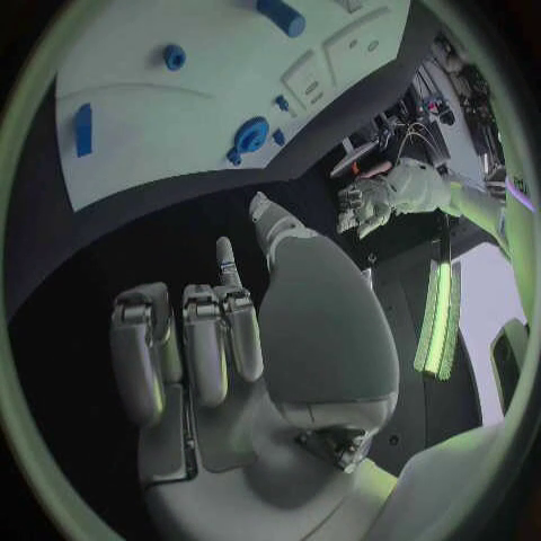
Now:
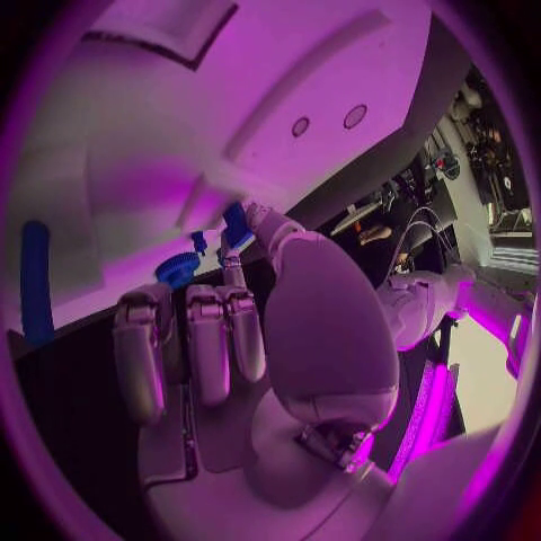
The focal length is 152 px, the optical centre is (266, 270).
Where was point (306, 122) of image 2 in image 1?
[353, 43]
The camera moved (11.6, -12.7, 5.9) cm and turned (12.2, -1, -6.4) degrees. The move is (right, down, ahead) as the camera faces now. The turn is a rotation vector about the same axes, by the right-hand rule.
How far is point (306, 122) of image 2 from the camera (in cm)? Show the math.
Same point in image 1: (353, 43)
Lens distortion: too large to triangulate
Estimated depth: about 7.5 cm
